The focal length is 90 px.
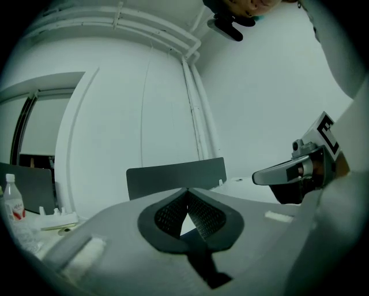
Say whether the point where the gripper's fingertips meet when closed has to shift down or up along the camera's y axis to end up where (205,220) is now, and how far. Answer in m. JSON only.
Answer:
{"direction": "down", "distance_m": 0.019}

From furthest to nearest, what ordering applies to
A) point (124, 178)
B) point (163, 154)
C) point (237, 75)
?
point (237, 75)
point (163, 154)
point (124, 178)

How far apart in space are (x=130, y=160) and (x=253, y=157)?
1117mm

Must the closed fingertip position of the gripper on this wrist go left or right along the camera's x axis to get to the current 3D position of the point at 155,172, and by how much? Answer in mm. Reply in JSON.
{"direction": "left", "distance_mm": 176}

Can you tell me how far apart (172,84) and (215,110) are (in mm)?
699

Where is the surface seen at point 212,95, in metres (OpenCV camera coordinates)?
(0.430, -0.797, 1.223)

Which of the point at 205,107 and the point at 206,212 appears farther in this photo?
the point at 205,107

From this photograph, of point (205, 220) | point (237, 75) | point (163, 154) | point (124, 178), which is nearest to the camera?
point (205, 220)

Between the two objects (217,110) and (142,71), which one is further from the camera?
(217,110)

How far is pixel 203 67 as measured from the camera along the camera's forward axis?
1.347 meters

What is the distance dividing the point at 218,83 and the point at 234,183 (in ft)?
4.552

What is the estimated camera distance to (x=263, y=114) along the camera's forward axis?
696 millimetres

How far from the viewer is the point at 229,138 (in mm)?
1033

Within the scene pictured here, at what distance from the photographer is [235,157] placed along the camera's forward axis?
0.966 meters

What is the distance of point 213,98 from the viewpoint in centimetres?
121.6

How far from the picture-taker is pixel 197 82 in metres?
1.140

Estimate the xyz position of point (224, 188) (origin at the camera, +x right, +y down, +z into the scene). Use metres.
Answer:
(0.322, 0.346, 0.645)

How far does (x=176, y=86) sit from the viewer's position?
0.906m

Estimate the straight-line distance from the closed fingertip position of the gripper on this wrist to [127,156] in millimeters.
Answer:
539

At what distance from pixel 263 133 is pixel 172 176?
95.3cm

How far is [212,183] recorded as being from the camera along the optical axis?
26.91 inches

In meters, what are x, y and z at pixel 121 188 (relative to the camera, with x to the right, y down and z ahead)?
(-0.383, 0.255, 0.424)

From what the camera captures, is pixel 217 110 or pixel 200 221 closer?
pixel 200 221

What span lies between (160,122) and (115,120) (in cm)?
33.0

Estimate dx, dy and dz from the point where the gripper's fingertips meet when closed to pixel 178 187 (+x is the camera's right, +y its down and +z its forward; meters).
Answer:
(-0.053, 0.201, 0.402)

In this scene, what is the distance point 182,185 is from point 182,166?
12.0 cm

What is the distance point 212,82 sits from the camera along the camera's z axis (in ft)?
3.995
